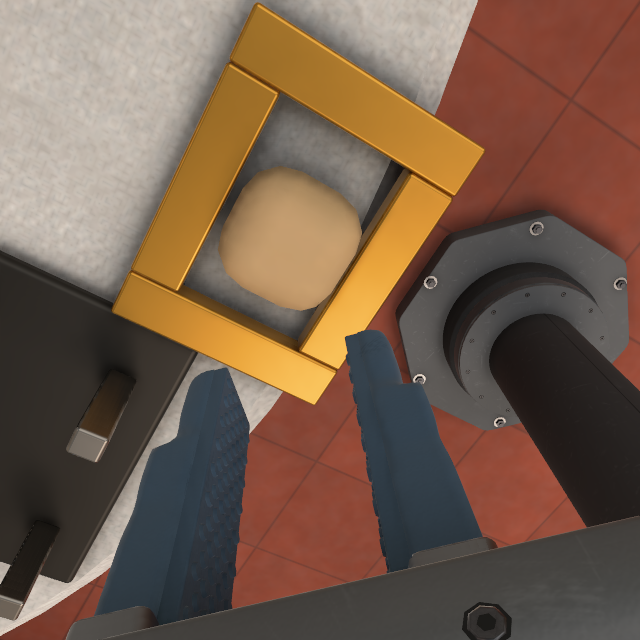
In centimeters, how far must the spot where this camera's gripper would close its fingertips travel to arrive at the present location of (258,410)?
19.6

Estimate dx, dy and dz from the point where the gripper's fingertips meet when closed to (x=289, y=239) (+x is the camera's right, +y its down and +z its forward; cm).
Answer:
(-0.7, -5.1, 9.3)

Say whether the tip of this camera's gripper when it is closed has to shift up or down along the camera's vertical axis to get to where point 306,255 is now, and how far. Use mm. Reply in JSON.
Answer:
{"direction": "up", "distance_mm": 45}

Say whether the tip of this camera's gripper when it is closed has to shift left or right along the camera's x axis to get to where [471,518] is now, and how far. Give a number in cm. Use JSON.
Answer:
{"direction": "right", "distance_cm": 2.9}

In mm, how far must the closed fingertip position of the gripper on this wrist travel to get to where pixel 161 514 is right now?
58

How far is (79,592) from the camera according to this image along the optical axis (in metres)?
1.463

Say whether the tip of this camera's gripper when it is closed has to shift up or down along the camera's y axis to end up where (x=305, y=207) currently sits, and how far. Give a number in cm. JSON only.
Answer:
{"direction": "up", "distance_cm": 6.4}

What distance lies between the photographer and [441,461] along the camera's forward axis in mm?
97

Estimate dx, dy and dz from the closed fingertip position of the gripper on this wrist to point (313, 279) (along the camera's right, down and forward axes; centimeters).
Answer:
(0.4, -3.5, 10.2)

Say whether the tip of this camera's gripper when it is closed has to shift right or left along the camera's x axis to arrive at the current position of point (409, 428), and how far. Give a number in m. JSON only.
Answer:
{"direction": "right", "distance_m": 0.023}

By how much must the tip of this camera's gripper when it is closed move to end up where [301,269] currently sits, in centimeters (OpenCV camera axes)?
(-0.2, -3.9, 9.9)

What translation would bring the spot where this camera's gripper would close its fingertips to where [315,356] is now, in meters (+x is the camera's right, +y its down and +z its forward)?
(0.004, 0.003, 0.152)

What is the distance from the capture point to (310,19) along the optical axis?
25.1 cm

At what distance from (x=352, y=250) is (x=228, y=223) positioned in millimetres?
57

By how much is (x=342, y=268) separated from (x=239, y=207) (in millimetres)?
53

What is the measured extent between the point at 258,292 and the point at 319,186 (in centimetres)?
5.5

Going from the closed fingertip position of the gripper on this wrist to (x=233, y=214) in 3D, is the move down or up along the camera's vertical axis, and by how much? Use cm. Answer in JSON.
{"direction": "up", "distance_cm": 6.4}

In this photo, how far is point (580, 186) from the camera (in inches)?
42.43

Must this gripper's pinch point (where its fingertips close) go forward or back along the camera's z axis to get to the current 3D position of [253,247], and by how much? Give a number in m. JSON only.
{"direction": "forward", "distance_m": 0.095}

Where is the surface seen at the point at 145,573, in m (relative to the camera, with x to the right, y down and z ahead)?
(-0.028, 0.040, 0.091)
